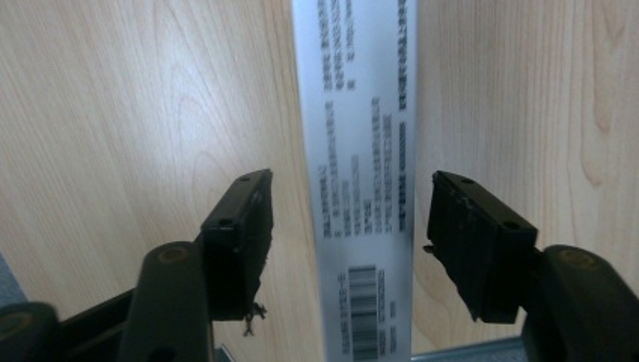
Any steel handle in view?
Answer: no
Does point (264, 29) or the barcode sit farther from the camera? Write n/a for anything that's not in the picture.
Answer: point (264, 29)
